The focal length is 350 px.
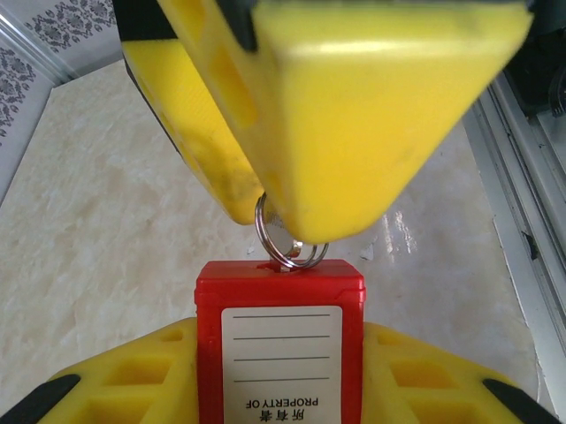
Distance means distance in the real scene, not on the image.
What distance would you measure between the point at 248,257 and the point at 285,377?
272 millimetres

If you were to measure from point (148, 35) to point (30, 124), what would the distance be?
29.73 inches

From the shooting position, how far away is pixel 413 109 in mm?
42

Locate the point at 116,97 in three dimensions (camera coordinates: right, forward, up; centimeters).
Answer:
(-28.1, 60.3, 20.5)

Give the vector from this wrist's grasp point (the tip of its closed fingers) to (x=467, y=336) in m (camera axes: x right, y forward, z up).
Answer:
(0.134, 0.151, -0.052)

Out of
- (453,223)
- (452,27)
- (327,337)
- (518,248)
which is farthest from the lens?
(453,223)

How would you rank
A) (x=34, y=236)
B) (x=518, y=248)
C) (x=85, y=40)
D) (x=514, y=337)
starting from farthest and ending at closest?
(x=85, y=40) → (x=34, y=236) → (x=518, y=248) → (x=514, y=337)

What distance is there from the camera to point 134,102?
572mm

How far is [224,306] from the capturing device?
0.076 meters

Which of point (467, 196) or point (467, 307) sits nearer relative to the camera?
point (467, 307)

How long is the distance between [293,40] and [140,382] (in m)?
0.073

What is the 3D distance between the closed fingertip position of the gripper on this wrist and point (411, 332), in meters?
0.202

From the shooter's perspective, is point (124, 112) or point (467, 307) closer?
point (467, 307)

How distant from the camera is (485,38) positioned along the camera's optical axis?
0.125ft

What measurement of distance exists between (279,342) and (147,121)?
52.5 centimetres

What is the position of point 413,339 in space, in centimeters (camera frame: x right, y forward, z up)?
(3.2, 8.1, -2.9)

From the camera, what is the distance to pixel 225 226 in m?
0.376

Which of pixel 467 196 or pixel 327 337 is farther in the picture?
pixel 467 196

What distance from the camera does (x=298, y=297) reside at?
0.076 meters

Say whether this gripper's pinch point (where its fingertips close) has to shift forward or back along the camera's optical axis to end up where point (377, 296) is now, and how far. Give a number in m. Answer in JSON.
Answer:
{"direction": "forward", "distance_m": 0.188}

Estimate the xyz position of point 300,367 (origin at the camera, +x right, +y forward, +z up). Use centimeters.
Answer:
(0.5, 7.7, -3.4)

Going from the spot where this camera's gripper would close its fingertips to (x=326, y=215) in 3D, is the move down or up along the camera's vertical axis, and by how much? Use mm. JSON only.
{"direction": "up", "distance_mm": 34}

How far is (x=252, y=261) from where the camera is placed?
0.303 ft

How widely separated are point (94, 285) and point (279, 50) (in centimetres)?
45.1

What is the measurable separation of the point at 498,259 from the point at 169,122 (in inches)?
10.34

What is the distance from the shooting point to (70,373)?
0.216 ft

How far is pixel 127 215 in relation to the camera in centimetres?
44.8
